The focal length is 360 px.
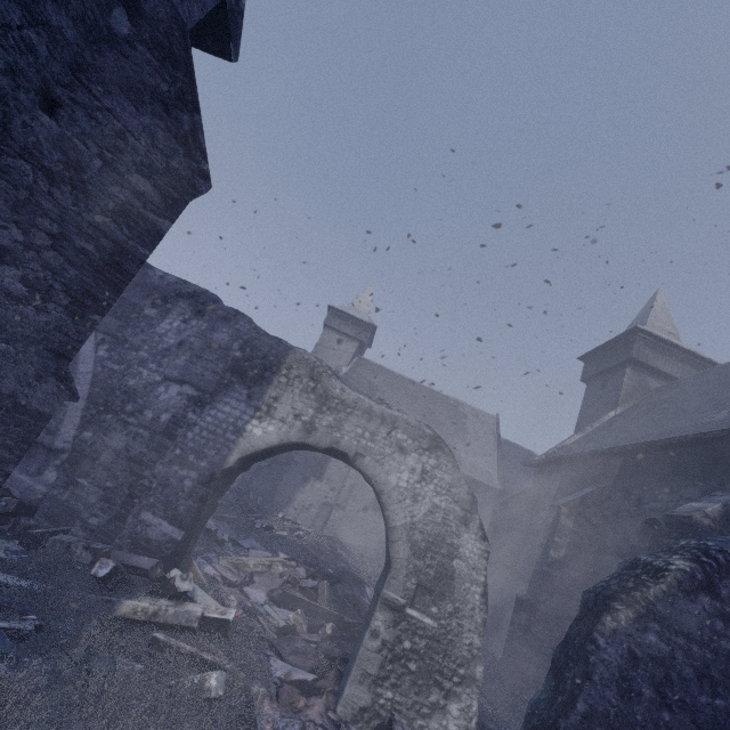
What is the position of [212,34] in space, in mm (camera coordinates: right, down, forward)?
(-2104, -4562, 5043)

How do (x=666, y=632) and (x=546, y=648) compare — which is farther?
(x=546, y=648)

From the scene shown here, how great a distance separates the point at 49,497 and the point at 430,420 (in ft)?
77.2

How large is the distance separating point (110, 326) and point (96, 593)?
4.23 metres

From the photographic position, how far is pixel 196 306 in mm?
6645

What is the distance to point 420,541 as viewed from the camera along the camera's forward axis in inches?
202

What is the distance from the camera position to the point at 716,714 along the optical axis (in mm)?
3578

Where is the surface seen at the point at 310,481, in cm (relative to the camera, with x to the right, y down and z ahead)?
(-341, 735, 2295)

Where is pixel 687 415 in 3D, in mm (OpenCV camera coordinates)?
(9649, 1520, 10930)

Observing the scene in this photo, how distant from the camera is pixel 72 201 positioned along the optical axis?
3.55 meters

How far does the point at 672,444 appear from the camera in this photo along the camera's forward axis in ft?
30.3

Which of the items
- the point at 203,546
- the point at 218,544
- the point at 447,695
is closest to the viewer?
the point at 447,695

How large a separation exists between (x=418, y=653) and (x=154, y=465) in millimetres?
4545

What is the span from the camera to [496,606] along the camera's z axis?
46.2 feet

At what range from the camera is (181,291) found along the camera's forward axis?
6.73 meters

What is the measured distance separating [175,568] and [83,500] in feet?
5.62

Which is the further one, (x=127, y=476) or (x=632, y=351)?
(x=632, y=351)

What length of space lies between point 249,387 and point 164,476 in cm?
180

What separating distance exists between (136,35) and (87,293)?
2.71 metres

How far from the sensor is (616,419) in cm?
1580

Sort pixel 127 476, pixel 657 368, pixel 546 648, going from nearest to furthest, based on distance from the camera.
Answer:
1. pixel 127 476
2. pixel 546 648
3. pixel 657 368

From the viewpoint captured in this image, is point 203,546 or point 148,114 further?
point 203,546

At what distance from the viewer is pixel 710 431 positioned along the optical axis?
8234 mm
